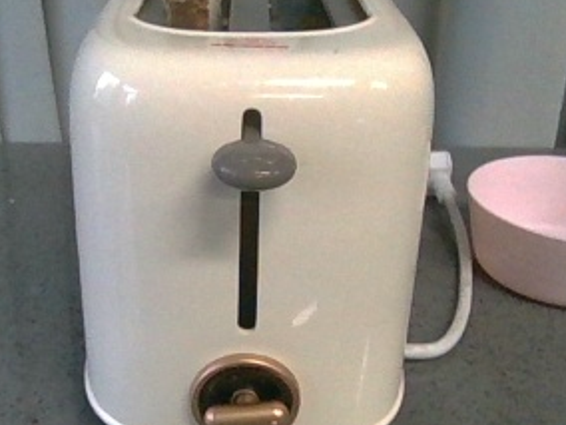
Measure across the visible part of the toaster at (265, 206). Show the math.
True size ≈ 11.8 cm
Edges: (74, 206), (423, 206)
Size in pixels = 423 - 74 = 349 px
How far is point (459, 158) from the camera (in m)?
0.604
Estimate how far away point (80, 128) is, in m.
0.258
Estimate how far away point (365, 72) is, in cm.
24.2
